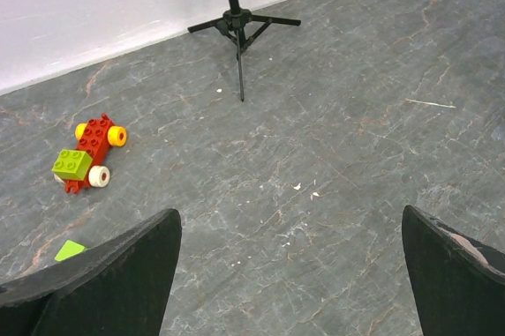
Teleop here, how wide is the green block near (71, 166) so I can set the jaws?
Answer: approximately 3.7 cm
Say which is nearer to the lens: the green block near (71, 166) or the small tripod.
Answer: the green block
